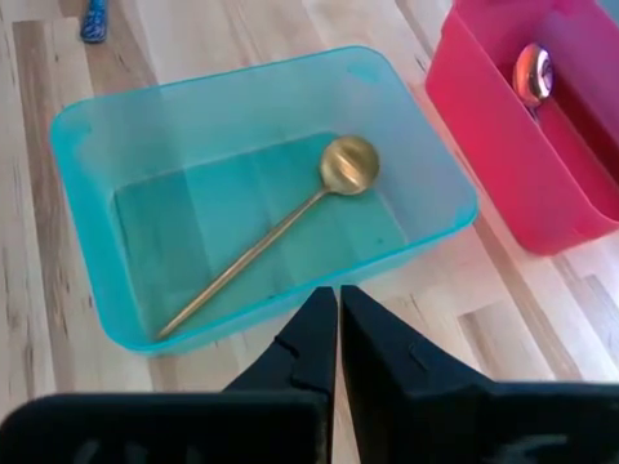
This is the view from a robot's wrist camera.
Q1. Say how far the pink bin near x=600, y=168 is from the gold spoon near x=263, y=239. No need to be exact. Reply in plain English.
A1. Measured in 3D, the distance from the pink bin near x=600, y=168 to the gold spoon near x=263, y=239 is 28 centimeters.

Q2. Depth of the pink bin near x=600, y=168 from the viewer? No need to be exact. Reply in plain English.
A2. The range from the camera to the pink bin near x=600, y=168 is 34 centimeters.

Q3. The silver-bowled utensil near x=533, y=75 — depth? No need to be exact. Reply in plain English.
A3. Relative to the camera, the silver-bowled utensil near x=533, y=75 sits at a depth of 35 centimeters.

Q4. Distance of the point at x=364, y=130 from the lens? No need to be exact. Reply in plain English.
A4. In camera coordinates, the point at x=364, y=130 has a depth of 28 centimeters.

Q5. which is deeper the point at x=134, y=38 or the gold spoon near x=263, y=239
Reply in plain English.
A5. Depth comparison of the point at x=134, y=38 and the gold spoon near x=263, y=239: the farther is the point at x=134, y=38.

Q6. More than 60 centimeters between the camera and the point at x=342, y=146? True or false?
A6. False

